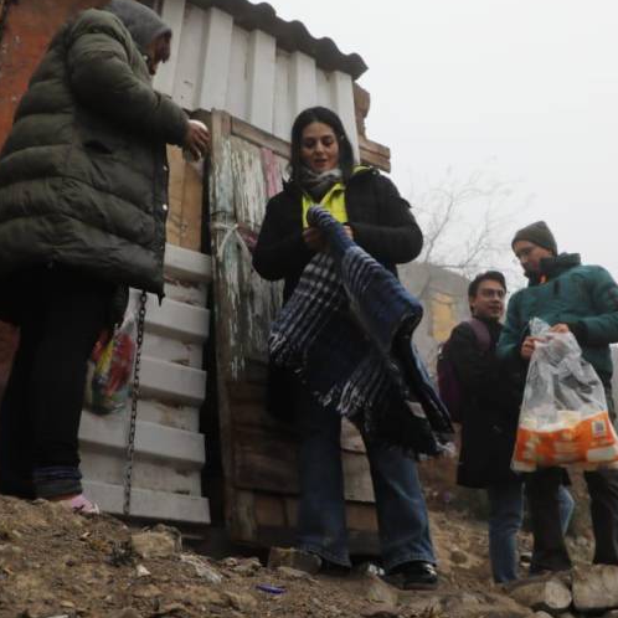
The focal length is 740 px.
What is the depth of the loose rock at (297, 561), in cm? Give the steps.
Opposite edges: (267, 556), (321, 563)
Real span: about 19.4 cm
Span in pixels = sqrt((321 - 267)^2 + (563 - 556)^2) = 54 px
Distance from the camera = focal length * real span / span in pixels = 740 * 19.4 / 54 = 265.9 cm
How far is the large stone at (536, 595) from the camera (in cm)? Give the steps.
Opposite edges: (509, 595), (571, 595)
Real span: about 24.1 cm
Span in pixels = 571 - 509 = 62 px
Distance from the camera = focal length * real span / span in pixels = 740 * 24.1 / 62 = 287.6 cm
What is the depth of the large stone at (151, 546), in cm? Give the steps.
Opposite edges: (129, 546), (180, 543)
Real span: about 13.9 cm
Span in pixels = sqrt((180 - 129)^2 + (546 - 543)^2) = 51 px
Distance from the camera = focal length * real span / span in pixels = 740 * 13.9 / 51 = 201.7 cm
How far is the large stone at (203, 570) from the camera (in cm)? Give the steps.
Opposite edges: (182, 553), (220, 583)
Real span: about 13.1 cm
Span in pixels = sqrt((220 - 182)^2 + (583 - 553)^2) = 48 px
Distance from the camera = focal length * real span / span in pixels = 740 * 13.1 / 48 = 202.0 cm
